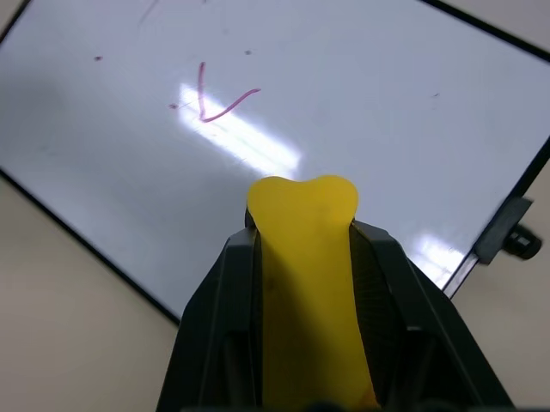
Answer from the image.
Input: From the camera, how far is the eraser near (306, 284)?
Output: It's 0.091 meters away.
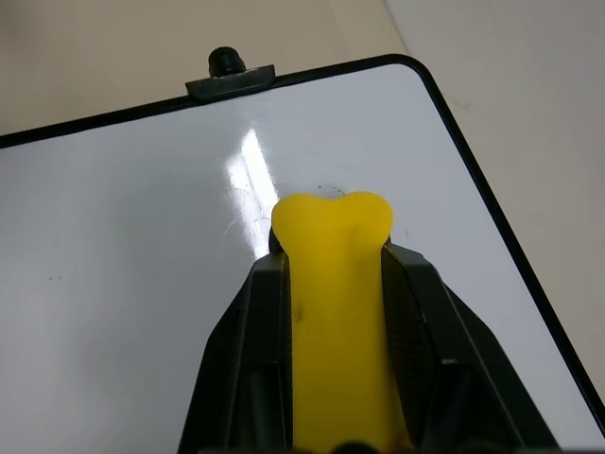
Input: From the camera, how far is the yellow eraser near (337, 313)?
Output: It's 0.090 meters away.
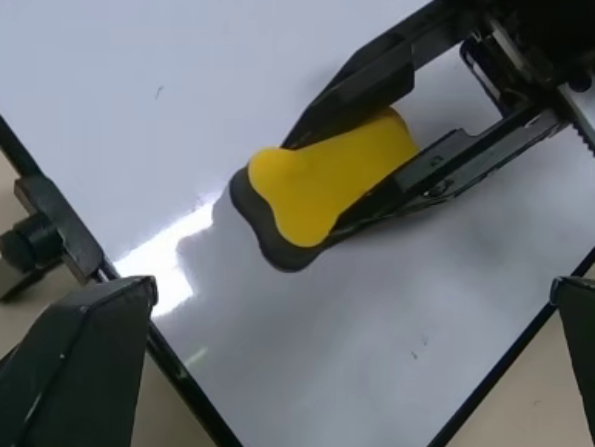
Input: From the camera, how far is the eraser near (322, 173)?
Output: It's 0.187 meters away.
